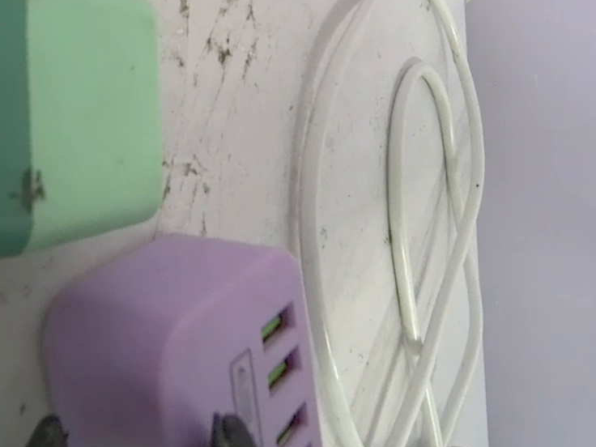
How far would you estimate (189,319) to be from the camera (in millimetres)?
96

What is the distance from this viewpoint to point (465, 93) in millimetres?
396

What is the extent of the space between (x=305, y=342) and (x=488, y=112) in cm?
42.3

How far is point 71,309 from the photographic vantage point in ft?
0.333

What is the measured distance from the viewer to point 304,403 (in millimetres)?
132

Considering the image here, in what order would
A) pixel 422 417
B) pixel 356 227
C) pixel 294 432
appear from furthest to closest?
pixel 422 417 → pixel 356 227 → pixel 294 432

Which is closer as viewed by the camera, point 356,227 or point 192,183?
point 192,183

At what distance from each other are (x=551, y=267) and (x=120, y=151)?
48.9 cm

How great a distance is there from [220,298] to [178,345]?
14 mm

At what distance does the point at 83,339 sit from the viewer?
0.323 ft

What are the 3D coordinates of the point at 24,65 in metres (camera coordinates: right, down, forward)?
(-0.037, -0.020, 0.067)

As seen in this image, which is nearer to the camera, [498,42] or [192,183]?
[192,183]

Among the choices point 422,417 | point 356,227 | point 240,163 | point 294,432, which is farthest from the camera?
point 422,417

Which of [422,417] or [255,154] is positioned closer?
[255,154]

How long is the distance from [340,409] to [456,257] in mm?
153

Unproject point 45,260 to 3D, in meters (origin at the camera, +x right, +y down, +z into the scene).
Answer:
(-0.051, 0.008, 0.104)

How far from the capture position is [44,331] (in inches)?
4.10

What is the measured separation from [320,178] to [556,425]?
415 millimetres

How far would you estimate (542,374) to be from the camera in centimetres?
54.3

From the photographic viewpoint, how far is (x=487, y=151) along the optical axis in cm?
51.6

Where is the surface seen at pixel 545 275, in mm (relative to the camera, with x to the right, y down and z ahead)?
(189, 34, 523)

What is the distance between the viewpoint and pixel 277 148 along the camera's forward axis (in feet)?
0.619

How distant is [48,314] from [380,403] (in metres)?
0.203
